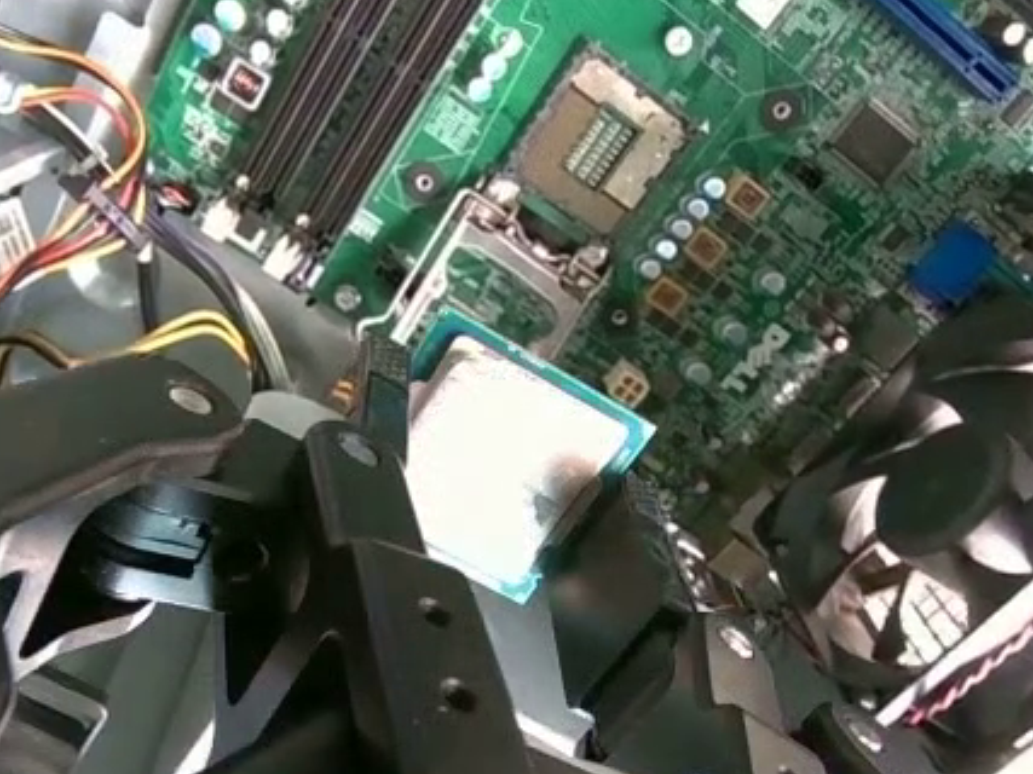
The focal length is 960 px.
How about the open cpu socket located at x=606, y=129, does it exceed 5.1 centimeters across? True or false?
False.

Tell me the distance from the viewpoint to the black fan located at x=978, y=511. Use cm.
~21 centimeters.

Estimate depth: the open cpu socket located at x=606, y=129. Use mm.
~279 millimeters.

